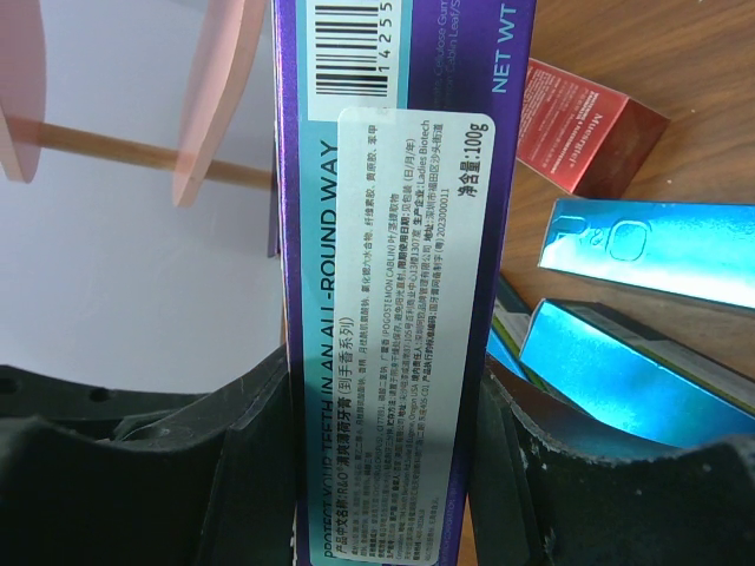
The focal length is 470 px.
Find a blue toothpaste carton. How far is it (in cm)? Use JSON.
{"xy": [452, 56], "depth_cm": 8.3}
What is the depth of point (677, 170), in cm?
24.8
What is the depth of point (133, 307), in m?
0.71
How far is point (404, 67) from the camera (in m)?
0.08
